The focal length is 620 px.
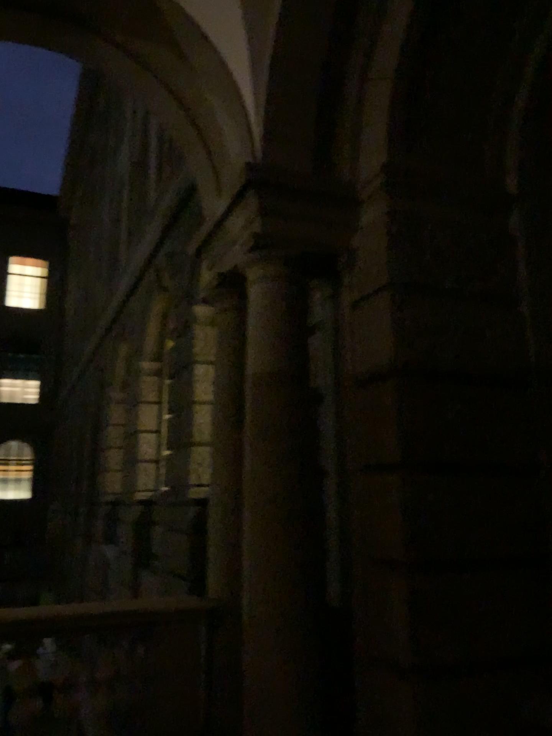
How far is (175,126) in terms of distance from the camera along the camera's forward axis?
15.4 ft

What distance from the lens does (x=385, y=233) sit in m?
3.61

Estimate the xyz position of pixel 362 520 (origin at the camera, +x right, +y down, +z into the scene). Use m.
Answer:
(0.50, 0.92, 3.52)

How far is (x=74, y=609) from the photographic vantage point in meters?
3.47

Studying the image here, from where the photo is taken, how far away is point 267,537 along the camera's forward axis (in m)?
3.31

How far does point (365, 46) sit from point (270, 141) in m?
0.90

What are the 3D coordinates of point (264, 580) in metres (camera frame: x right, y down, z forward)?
(-0.05, 1.17, 3.27)

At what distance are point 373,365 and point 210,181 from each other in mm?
1912

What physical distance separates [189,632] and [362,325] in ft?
7.01

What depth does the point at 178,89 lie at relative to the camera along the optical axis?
442 cm

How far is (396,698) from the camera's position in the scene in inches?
121

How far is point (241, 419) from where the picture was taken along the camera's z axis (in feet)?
13.2

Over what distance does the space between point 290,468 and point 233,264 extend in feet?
4.94

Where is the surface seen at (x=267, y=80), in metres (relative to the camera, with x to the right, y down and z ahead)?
(-0.05, -1.70, 3.74)

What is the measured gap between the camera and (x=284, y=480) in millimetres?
3391

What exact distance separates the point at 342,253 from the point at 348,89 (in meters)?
1.07

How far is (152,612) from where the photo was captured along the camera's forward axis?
3629 mm
